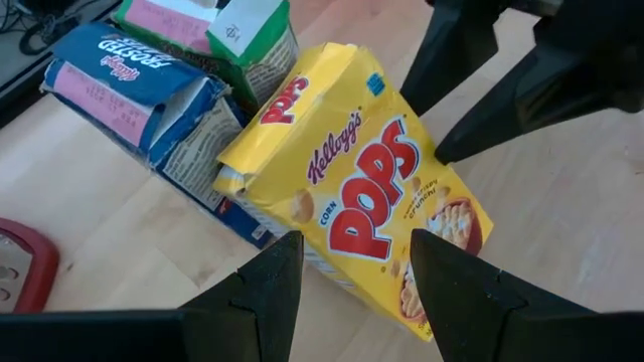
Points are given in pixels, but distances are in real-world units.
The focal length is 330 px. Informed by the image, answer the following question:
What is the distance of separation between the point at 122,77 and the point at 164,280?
0.460ft

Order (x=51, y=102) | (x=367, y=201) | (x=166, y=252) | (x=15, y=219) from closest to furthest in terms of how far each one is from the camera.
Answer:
1. (x=367, y=201)
2. (x=166, y=252)
3. (x=15, y=219)
4. (x=51, y=102)

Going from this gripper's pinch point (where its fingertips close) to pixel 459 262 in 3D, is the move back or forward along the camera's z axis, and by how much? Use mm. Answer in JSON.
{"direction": "back", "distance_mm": 31}

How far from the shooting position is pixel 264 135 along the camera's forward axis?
119 millimetres

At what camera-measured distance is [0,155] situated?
28.1 centimetres

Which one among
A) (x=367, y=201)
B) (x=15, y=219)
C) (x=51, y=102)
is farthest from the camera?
(x=51, y=102)

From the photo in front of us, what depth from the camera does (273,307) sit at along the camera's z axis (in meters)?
0.069

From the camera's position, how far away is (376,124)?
13.1cm

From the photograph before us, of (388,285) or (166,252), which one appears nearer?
(388,285)

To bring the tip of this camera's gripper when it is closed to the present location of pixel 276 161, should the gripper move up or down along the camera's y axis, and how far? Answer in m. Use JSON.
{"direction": "up", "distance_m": 0.027}

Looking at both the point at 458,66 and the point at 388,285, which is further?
the point at 458,66

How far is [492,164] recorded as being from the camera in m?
0.221

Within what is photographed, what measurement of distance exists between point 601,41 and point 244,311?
0.141 meters

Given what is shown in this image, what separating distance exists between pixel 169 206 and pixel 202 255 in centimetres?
4.9

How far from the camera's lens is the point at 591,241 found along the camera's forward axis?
192 millimetres

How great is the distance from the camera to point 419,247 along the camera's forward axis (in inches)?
3.84

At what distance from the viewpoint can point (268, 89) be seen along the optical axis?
149 mm

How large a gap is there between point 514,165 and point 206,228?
215 millimetres

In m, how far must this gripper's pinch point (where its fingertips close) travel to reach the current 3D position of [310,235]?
0.021

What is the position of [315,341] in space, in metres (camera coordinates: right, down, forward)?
(-0.005, 0.091, 0.188)

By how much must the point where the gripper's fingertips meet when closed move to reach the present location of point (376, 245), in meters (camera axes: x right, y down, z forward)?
(0.012, 0.007, 0.028)

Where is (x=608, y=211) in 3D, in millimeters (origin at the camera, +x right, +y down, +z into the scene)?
(174, 17, 198)

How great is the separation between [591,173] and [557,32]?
0.135 metres

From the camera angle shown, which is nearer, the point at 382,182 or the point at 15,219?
the point at 382,182

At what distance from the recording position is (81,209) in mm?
247

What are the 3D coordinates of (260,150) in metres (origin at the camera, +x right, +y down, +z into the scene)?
(-0.023, -0.012, 0.116)

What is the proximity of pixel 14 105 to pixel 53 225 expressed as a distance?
0.452 ft
